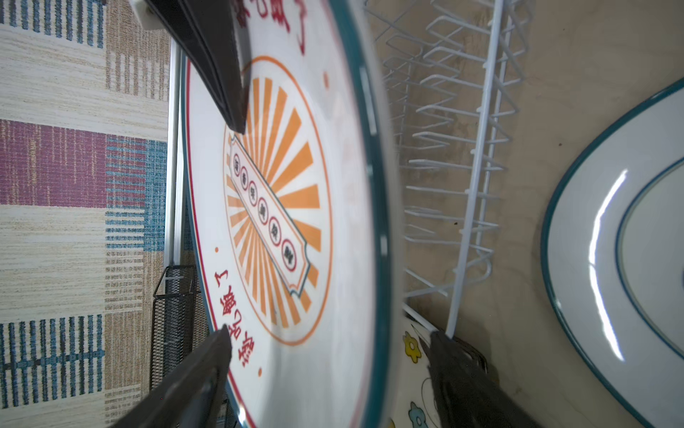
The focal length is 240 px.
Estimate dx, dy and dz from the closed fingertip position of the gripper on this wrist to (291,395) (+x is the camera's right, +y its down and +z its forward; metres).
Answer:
(-0.014, 0.020, 0.002)

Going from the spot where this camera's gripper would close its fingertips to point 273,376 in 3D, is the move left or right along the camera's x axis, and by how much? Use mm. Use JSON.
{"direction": "left", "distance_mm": 24}

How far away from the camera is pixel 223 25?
0.088 meters

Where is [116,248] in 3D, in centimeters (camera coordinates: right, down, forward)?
(-42.8, 7.8, 48.2)

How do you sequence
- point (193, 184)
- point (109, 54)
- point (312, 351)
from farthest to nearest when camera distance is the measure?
point (109, 54) > point (193, 184) > point (312, 351)

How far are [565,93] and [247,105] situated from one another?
0.262 metres

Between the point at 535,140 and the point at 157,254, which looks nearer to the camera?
the point at 535,140

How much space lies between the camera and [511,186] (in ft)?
0.787

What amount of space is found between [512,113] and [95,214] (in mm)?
684

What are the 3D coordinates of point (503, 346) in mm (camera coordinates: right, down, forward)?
(176, 131, 238)

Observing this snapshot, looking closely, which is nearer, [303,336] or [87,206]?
[303,336]

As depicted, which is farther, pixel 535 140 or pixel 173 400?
pixel 535 140

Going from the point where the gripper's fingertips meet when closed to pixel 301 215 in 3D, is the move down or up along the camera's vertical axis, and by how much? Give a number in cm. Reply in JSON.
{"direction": "up", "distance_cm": 4.8}

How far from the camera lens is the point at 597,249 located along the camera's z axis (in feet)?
0.544

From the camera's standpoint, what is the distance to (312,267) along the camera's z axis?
0.078 m

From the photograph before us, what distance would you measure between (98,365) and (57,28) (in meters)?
0.604

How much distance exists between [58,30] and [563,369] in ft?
2.656

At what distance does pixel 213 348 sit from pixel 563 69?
0.313m

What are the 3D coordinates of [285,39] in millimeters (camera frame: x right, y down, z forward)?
(-12, -45, 68)

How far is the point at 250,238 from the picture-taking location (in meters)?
0.127

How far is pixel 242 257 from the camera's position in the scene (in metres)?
0.142

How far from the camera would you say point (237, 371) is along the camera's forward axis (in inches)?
5.20

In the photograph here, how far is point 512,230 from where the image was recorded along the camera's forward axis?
0.777 feet

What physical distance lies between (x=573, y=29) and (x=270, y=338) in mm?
319

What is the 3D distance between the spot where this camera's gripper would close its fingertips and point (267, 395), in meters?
0.044

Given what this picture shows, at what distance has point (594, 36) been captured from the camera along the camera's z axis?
189 mm

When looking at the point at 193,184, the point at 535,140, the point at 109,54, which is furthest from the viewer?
the point at 109,54
